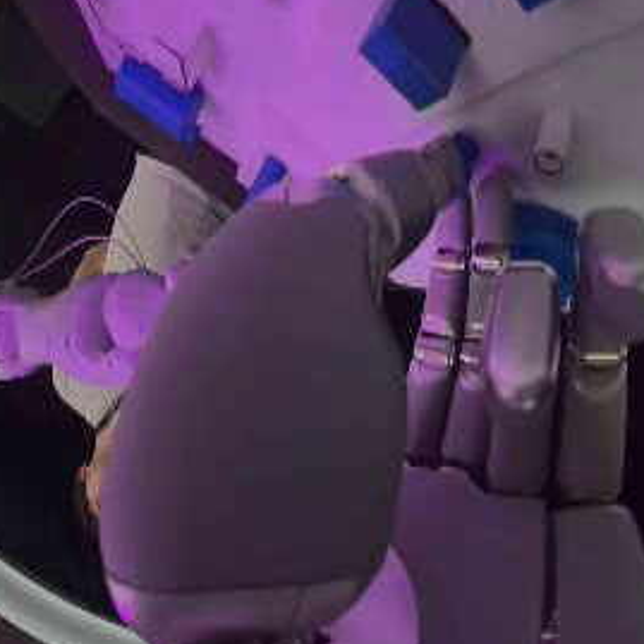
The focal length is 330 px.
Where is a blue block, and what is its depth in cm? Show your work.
Location: (415, 41)
Edge pixels: (382, 7), (451, 80)
Size in pixels = sqrt((451 - 382)^2 + (80 - 7)^2) = 100 px
Physical size ≈ 2.3 cm
Distance = focal length * physical size / size in pixels = 330 * 2.3 / 100 = 7.6 cm
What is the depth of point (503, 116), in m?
0.103
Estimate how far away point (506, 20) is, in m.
0.070
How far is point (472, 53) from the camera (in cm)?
8.5
